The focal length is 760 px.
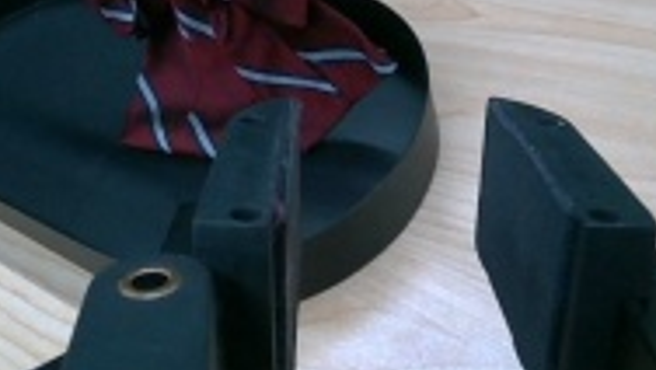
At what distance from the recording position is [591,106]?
0.292m

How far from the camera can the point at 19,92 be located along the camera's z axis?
0.385m

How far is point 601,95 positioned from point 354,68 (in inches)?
3.89

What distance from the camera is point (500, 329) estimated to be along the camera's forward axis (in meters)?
0.240

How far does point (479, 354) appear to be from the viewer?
9.33 inches

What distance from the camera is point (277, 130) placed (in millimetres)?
97

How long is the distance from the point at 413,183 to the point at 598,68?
10.0cm

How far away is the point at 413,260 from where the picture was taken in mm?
265

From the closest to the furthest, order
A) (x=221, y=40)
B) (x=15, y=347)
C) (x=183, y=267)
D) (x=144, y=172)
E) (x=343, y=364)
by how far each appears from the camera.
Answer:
(x=183, y=267), (x=343, y=364), (x=15, y=347), (x=221, y=40), (x=144, y=172)

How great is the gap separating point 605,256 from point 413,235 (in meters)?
0.198

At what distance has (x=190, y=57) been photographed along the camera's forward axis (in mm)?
319

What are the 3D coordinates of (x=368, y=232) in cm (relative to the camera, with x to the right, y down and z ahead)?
(1.3, 1.5, 25.6)

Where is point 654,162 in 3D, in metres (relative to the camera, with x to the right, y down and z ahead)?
(0.116, -0.008, 0.268)

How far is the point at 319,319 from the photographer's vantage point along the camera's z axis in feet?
0.846

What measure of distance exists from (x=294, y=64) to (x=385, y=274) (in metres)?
0.086

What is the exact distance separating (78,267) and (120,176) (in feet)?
0.149

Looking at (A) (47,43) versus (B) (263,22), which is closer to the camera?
(B) (263,22)

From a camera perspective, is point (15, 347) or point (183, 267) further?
point (15, 347)

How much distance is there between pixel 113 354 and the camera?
0.205 ft

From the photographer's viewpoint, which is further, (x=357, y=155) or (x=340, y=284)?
(x=357, y=155)

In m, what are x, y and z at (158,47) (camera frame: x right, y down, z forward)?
(-0.073, -0.060, 0.325)

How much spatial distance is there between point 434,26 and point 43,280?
200 mm

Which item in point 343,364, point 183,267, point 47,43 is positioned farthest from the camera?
point 47,43
